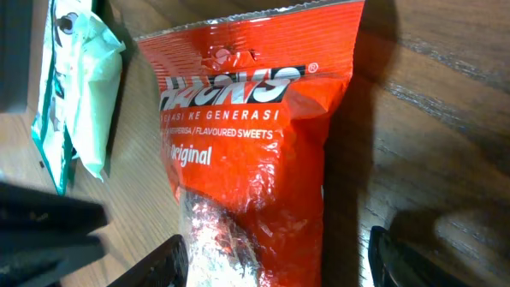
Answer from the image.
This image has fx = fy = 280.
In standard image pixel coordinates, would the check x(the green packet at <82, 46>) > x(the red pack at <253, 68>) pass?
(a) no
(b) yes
a
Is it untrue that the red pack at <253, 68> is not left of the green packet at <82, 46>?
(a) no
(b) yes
a
